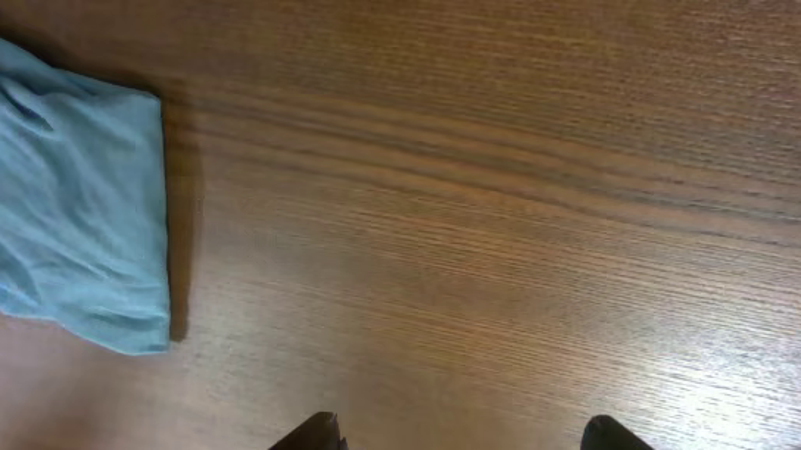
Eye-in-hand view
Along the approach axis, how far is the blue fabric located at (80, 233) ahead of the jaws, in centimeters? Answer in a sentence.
To be level with the blue fabric located at (80, 233), the gripper must still advance 15.6 cm.
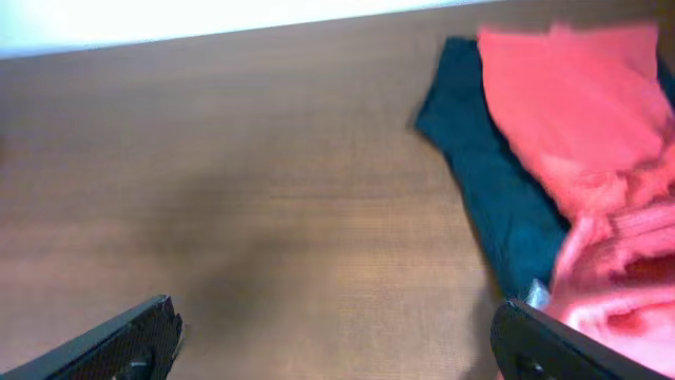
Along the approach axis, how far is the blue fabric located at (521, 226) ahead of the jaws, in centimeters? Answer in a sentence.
To be level with the blue fabric located at (521, 226), the gripper must still advance 20.7 cm.
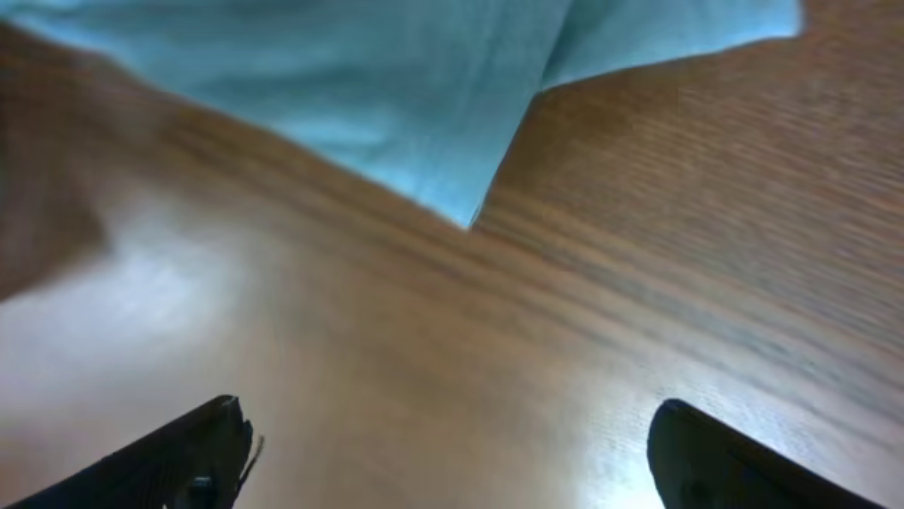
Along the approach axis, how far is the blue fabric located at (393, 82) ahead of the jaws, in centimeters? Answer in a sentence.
To be level with the blue fabric located at (393, 82), the gripper must still advance 8.4 cm.
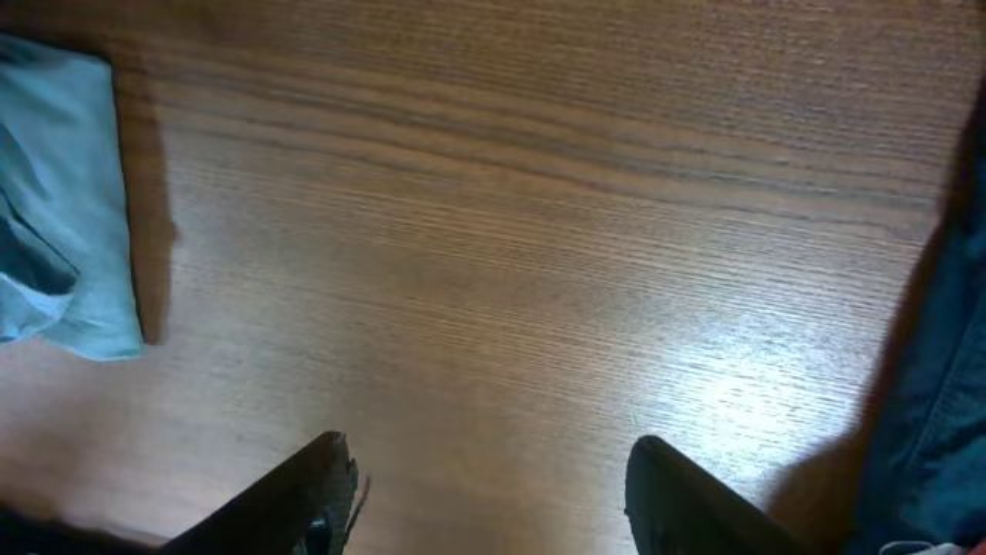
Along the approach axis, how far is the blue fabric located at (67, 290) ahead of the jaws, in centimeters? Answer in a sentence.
To be level with the blue fabric located at (67, 290), the gripper must still advance 13.7 cm.
